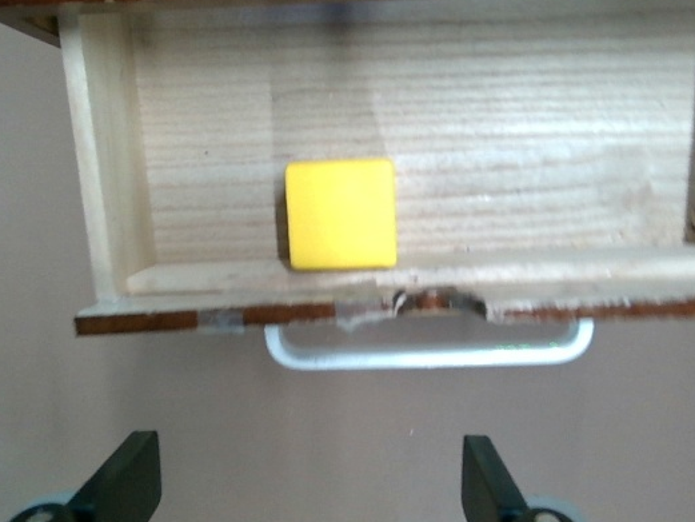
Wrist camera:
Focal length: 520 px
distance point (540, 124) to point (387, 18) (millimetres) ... 98
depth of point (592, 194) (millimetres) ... 276
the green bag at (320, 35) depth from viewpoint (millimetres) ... No green bag in view
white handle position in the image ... (427, 354)
